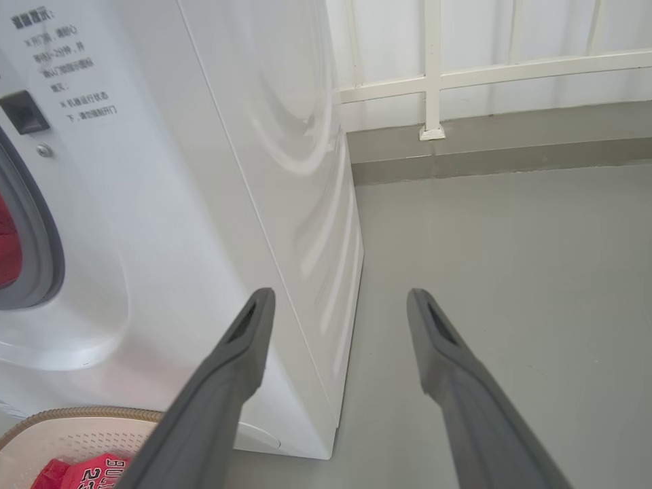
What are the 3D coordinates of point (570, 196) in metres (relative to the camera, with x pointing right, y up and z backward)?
(0.572, 0.112, -0.765)

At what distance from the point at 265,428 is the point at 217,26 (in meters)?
0.388

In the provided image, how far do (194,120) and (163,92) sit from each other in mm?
23

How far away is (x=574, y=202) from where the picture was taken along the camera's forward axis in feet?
2.447

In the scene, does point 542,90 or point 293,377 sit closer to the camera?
point 293,377

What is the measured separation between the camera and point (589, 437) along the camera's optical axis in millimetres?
396

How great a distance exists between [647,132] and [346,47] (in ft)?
2.635

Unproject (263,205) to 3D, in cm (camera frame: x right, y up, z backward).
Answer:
(-4.8, 3.0, -25.8)

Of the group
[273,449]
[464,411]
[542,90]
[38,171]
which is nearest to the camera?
[464,411]

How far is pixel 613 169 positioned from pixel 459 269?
1.754 feet

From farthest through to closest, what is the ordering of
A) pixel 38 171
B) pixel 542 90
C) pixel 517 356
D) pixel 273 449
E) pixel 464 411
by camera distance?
pixel 542 90 → pixel 517 356 → pixel 273 449 → pixel 38 171 → pixel 464 411

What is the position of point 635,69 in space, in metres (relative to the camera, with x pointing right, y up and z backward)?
(0.879, 0.498, -0.897)

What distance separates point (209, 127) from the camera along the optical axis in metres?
0.195

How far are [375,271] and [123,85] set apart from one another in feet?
1.976

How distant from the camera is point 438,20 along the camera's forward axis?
2.561 feet

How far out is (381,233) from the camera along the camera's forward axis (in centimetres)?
79.4

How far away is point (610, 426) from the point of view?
0.400m

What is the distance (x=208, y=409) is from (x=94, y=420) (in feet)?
1.580

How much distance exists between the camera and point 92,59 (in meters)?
0.144

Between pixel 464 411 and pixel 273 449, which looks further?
pixel 273 449

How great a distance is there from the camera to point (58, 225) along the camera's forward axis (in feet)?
0.809

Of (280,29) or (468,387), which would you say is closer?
(468,387)

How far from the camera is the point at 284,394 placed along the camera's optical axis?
0.316m
